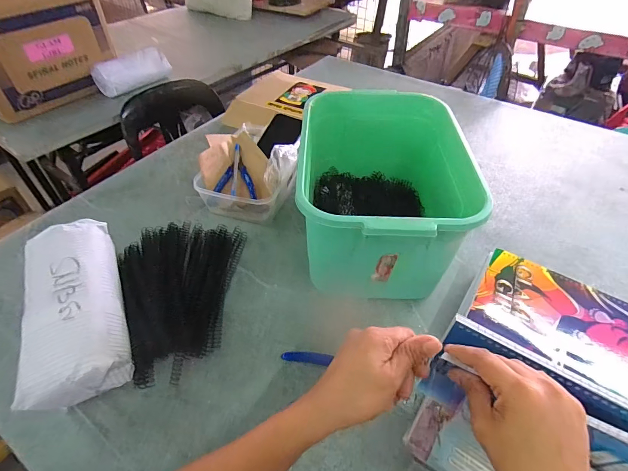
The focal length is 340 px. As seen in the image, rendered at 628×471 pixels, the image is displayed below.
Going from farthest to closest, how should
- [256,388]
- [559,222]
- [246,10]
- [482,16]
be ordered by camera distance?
[246,10] > [482,16] > [559,222] > [256,388]

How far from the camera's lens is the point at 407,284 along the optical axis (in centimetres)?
50.5

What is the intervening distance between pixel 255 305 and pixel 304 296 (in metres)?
0.076

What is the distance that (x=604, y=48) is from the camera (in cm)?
158.1

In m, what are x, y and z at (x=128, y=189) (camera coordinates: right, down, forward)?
(-0.399, -0.099, 0.746)

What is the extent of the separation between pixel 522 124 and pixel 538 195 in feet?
1.065

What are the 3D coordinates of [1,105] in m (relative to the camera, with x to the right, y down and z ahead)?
(-1.046, -0.436, 1.166)

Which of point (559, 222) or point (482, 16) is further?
point (482, 16)

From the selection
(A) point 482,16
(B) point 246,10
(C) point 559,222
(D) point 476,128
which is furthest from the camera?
(B) point 246,10

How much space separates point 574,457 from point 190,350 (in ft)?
1.397

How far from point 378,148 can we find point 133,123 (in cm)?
92.5

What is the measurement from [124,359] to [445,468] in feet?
1.270

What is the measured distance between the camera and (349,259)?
0.444 m

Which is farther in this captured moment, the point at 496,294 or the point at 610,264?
the point at 610,264

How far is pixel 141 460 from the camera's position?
39.6 cm

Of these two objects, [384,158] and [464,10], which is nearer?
[384,158]

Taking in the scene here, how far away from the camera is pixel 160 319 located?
46.4cm

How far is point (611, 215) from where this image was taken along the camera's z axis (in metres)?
0.671

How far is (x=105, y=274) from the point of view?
48.4cm

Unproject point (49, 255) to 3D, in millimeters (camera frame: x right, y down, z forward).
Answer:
(-373, 28, 490)

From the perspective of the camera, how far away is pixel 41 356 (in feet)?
1.291

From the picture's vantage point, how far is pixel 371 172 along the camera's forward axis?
71.6 centimetres

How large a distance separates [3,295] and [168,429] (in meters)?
0.404
